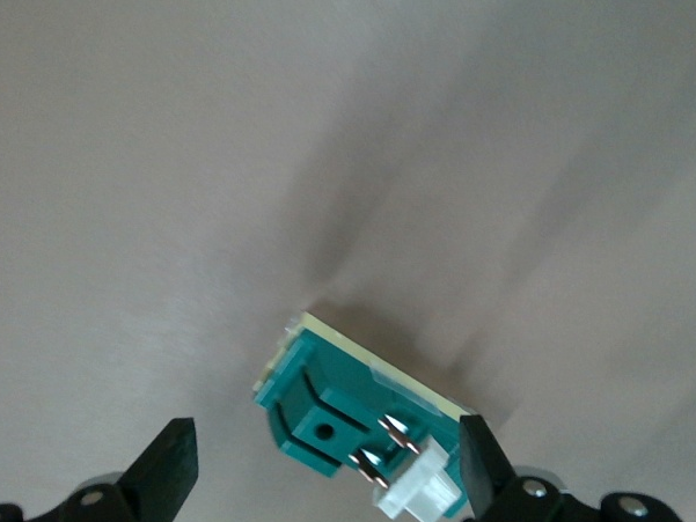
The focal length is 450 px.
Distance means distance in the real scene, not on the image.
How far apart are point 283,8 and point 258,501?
25.4cm

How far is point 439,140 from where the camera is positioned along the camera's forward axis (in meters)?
0.197

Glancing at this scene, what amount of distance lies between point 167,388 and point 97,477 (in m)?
0.071

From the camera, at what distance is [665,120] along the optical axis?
19.3cm

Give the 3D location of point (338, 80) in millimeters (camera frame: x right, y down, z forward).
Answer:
(-4, -77, 191)

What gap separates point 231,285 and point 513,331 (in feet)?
0.466

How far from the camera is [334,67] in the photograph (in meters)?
0.189

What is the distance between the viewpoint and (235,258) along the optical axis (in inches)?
8.45

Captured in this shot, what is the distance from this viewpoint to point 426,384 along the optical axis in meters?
0.233

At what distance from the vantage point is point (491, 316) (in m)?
0.221

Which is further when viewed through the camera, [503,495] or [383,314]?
[383,314]

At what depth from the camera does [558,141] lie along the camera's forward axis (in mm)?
196

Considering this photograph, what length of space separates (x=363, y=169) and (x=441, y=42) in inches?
2.44

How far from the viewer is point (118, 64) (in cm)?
19.1

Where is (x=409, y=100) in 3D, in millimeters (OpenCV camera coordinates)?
(27, -69, 192)

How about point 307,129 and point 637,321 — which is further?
point 637,321

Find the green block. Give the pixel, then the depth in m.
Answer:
[356, 417], 0.191 m
